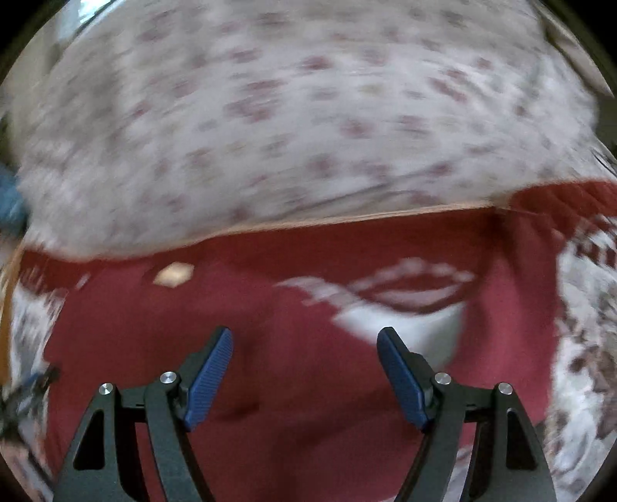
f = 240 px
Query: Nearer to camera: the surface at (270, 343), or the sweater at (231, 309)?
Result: surface at (270, 343)
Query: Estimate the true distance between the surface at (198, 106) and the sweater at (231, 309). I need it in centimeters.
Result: 25.1
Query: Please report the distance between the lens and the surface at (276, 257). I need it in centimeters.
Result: 26.4
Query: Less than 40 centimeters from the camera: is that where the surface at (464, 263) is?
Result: Yes
